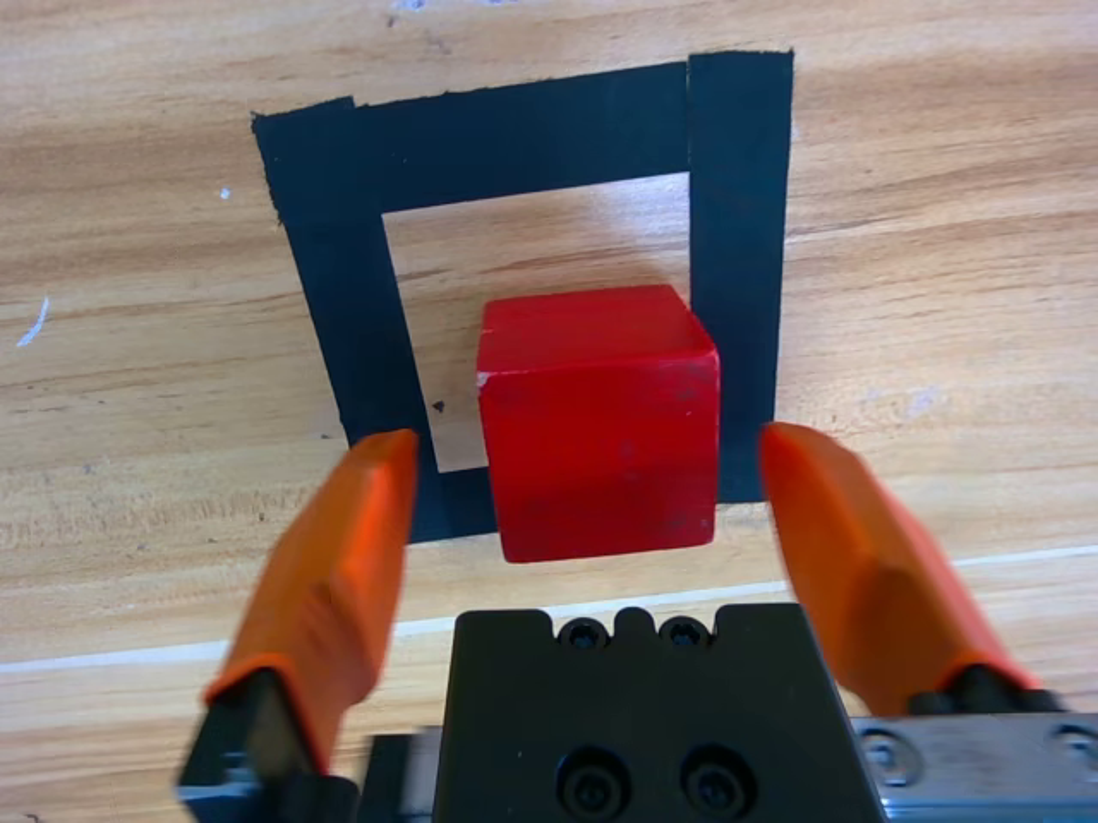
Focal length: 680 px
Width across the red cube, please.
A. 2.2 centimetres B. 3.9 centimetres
B.
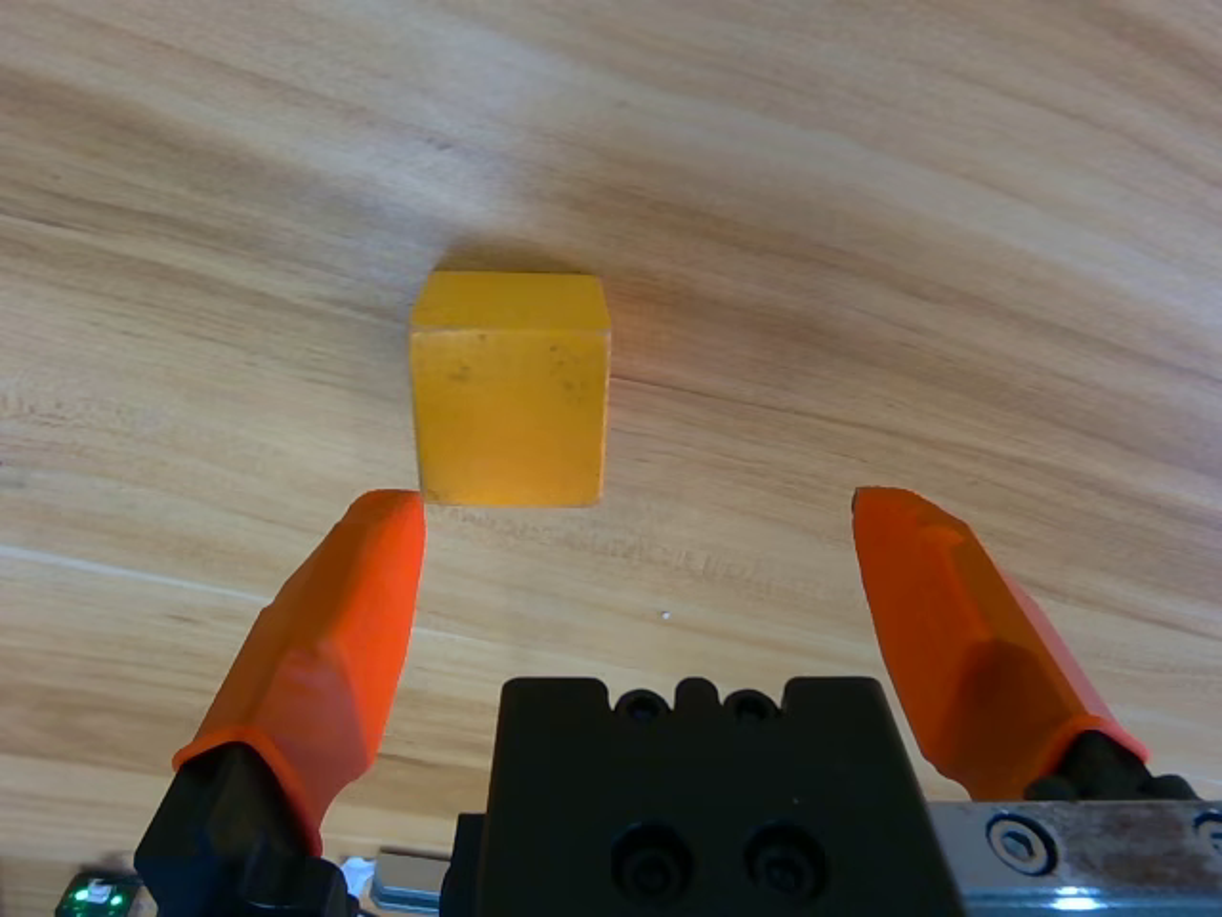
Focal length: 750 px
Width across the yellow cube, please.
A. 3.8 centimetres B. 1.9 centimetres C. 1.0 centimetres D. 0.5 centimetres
A.
